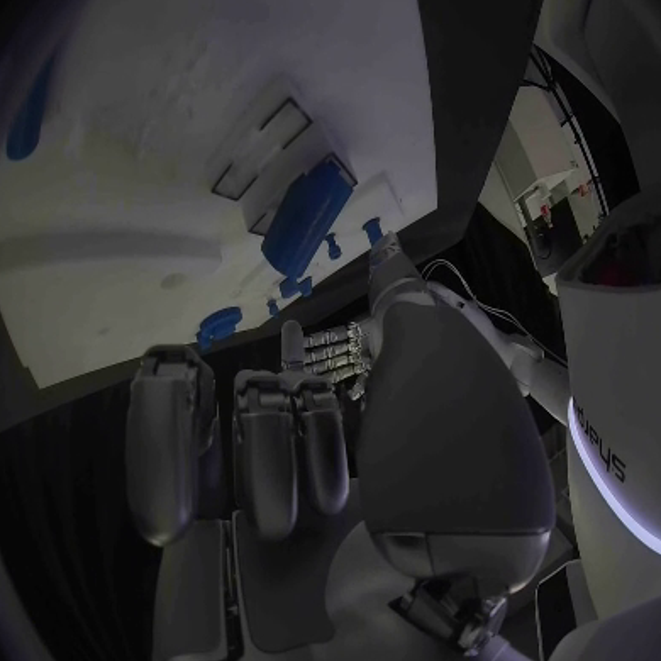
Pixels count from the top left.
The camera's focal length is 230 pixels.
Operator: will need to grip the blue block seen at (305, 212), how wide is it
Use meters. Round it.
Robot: Roughly 0.03 meters.
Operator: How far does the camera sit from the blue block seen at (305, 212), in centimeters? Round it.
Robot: It's 12 centimeters away.
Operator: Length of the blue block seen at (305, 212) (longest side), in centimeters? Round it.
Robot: I'd say 6 centimeters.
